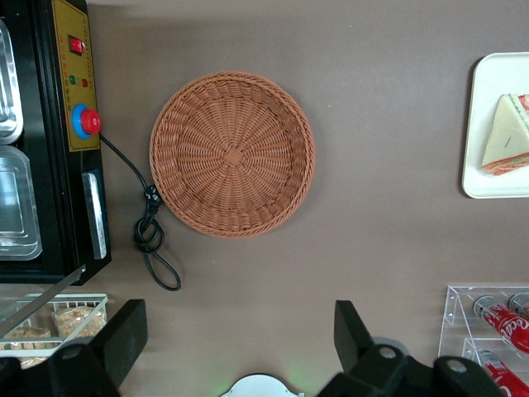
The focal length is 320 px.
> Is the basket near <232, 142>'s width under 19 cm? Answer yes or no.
no
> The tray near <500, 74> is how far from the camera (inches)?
About 22.9 in from the camera.
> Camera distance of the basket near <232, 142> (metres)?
0.599 m or so.
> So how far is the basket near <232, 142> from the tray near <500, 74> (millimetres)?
It comes to 504 mm.
